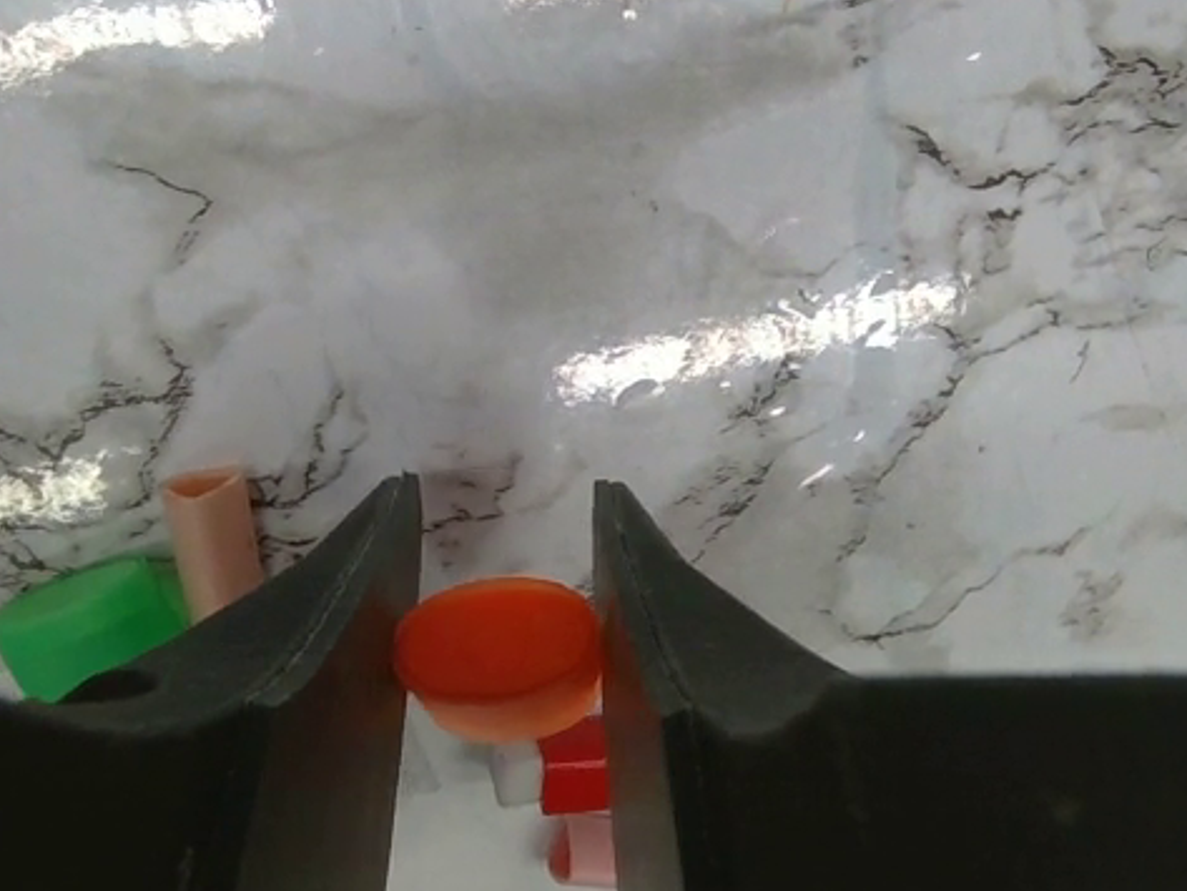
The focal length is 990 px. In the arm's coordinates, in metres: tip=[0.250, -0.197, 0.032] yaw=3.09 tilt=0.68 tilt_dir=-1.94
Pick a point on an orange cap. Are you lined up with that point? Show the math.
Orange cap: pixel (498, 656)
Spot straight below the gripper: (486, 465)
Error right in the picture ≈ -0.007 m
Error up in the picture ≈ -0.009 m
Picture right, in the arm's axes = (cos(yaw), sin(yaw)) = (cos(3.09), sin(3.09)) = (-0.999, 0.052)
Picture up, in the arm's axes = (-sin(yaw), cos(yaw)) = (-0.052, -0.999)
Move = error right * picture right + error up * picture up = -0.007 * (-0.999, 0.052) + (-0.009) * (-0.052, -0.999) = (0.007, 0.009) m
New position = tip + move = (0.250, -0.197) + (0.007, 0.009) = (0.257, -0.188) m
Length of the move = sqrt(0.007^2 + 0.009^2) = 0.011 m
Lined up (within 0.02 m)? 0.011 < 0.02, so yes
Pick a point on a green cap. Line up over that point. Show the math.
Green cap: pixel (69, 631)
Spot straight below the gripper: (486, 465)
Error right in the picture ≈ -0.065 m
Error up in the picture ≈ -0.017 m
Picture right, in the arm's axes = (cos(yaw), sin(yaw)) = (cos(3.09), sin(3.09)) = (-0.999, 0.052)
Picture up, in the arm's axes = (-sin(yaw), cos(yaw)) = (-0.052, -0.999)
Move = error right * picture right + error up * picture up = -0.065 * (-0.999, 0.052) + (-0.017) * (-0.052, -0.999) = (0.066, 0.014) m
New position = tip + move = (0.250, -0.197) + (0.066, 0.014) = (0.316, -0.183) m
Length of the move = sqrt(0.066^2 + 0.014^2) = 0.067 m
Lined up before moving (within 0.02 m)? 0.067 >= 0.02, so no
